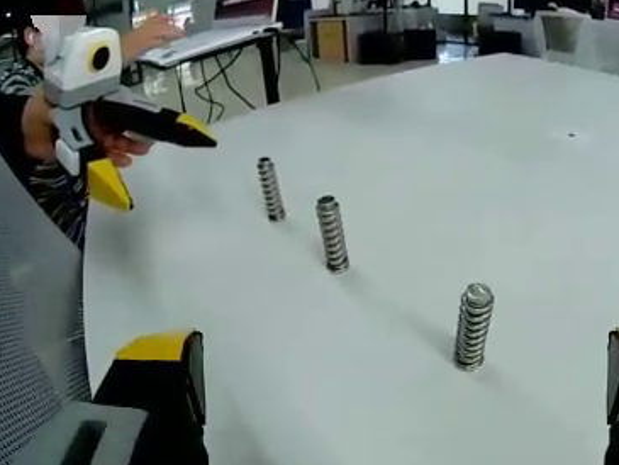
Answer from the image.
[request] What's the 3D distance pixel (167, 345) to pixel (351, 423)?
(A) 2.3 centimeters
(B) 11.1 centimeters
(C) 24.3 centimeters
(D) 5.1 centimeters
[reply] B
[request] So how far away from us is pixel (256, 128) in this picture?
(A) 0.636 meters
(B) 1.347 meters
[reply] A
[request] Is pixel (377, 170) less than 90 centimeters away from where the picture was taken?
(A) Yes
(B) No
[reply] A
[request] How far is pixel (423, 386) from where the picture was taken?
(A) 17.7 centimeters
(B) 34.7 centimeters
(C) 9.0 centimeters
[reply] A
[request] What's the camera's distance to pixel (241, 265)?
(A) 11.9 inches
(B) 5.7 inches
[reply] A
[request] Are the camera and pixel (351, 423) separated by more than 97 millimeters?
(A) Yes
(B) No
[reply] A
